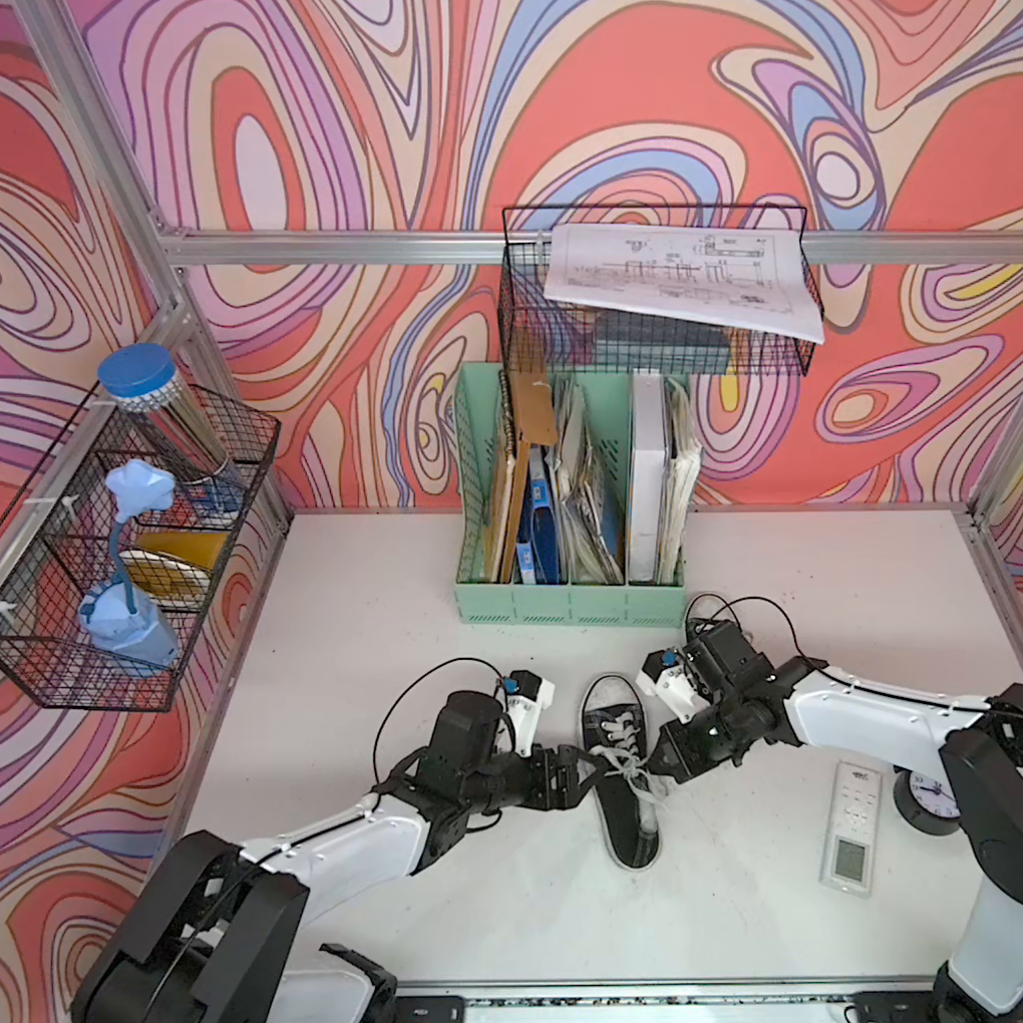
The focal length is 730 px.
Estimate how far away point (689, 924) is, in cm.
82.2
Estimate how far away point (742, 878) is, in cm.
85.7
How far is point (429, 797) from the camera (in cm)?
68.5
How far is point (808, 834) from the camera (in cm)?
88.8
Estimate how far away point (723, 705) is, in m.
0.791
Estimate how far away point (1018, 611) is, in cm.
115.7
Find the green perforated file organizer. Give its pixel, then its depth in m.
(477, 601), 1.040 m
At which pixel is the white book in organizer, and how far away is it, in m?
(641, 568), 1.100 m
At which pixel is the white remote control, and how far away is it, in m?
(848, 843), 0.858 m
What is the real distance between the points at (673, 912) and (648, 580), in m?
0.472
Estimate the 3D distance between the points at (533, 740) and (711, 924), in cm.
29.1
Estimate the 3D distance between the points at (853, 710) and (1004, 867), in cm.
15.3
